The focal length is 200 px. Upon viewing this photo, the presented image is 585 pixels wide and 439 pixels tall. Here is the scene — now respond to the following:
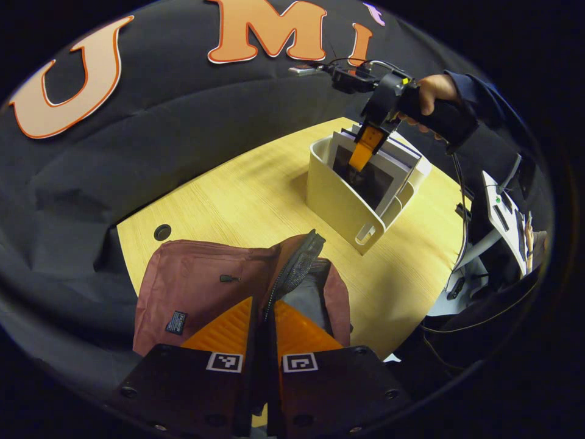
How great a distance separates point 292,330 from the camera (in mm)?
98

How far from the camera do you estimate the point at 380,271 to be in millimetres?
377

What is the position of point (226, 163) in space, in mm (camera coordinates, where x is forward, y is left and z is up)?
(550, 195, 196)

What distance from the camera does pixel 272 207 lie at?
0.466 metres

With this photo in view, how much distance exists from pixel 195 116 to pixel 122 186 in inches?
9.90

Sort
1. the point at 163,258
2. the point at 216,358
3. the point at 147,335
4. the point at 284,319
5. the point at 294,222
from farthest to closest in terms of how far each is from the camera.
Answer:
1. the point at 294,222
2. the point at 163,258
3. the point at 147,335
4. the point at 284,319
5. the point at 216,358

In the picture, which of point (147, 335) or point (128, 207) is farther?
point (128, 207)

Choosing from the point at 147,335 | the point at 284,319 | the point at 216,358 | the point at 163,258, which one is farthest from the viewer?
the point at 163,258

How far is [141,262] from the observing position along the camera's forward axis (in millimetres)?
345

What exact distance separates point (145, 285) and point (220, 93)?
478 millimetres

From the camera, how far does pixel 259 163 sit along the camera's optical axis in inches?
22.04

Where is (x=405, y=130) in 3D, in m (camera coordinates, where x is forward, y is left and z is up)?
(0.862, -0.665, 0.555)

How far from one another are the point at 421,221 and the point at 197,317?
58.9cm

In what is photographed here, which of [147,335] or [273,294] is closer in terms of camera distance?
[273,294]

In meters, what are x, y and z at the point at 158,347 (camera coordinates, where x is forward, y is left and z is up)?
(0.055, 0.059, -0.069)

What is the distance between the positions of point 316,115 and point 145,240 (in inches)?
29.96

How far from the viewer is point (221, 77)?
293 millimetres

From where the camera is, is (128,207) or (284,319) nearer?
(284,319)

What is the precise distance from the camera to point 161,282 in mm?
273

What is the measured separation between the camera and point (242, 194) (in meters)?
0.484

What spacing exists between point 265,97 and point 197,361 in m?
0.582

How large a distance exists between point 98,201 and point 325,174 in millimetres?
501

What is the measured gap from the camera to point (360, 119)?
30.67 inches
